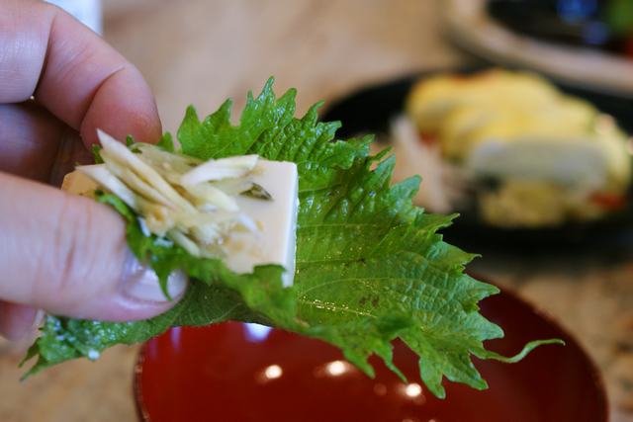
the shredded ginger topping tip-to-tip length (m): 0.035
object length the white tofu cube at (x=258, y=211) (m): 0.045
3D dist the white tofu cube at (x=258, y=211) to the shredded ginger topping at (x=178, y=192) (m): 0.016
